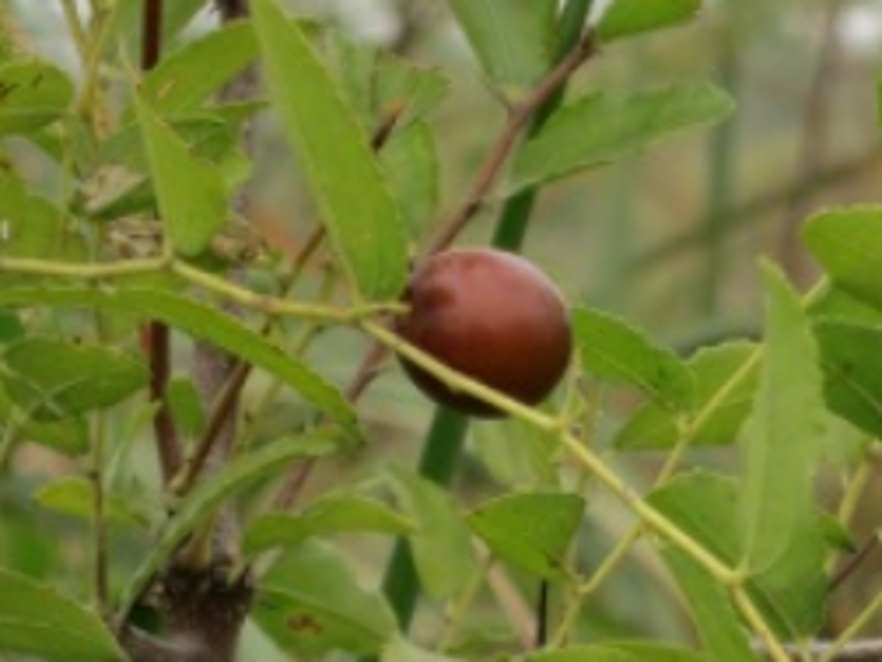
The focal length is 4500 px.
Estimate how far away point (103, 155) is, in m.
0.543
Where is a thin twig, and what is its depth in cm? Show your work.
Pixel: (456, 225)
Edge pixels: (278, 509), (582, 36)
Size in the image = √((582 − 278)² + (509 − 36)²) = 562 px
Actual size ≈ 7.4 cm
Distance = focal length × actual size / size in the image = 4500 × 7.4 / 562 = 59.3 cm
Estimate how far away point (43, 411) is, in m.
0.554
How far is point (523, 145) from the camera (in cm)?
59.9
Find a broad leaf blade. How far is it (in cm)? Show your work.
Pixel: (785, 467)
Edge pixels: (778, 274), (796, 632)
Size in the image = √((796 − 778)² + (632 − 274)²) = 358 px
Actual size ≈ 3.8 cm
Distance = focal length × actual size / size in the image = 4500 × 3.8 / 358 = 47.8 cm
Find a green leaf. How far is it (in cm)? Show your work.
Pixel: (201, 331)
Edge pixels: (1, 292), (351, 404)
Size in the image = √((351 − 1)² + (404 − 292)²) = 367 px
Actual size ≈ 4.0 cm
Distance = focal length × actual size / size in the image = 4500 × 4.0 / 367 = 49.0 cm
